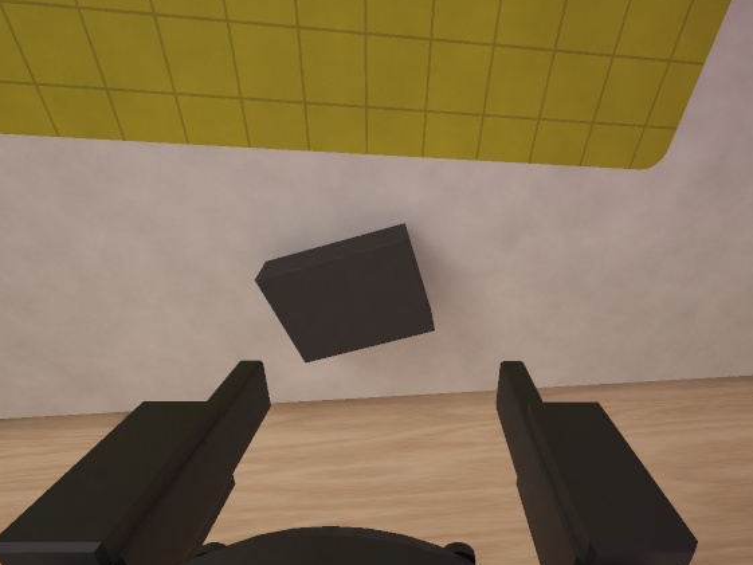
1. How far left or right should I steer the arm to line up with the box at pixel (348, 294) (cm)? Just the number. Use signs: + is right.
-4.5
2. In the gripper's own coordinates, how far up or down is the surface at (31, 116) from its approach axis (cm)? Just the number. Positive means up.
+9.4
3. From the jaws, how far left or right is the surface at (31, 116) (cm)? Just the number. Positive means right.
-24.6
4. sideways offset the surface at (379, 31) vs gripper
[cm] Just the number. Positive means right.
-1.2
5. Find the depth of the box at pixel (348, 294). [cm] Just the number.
29.7
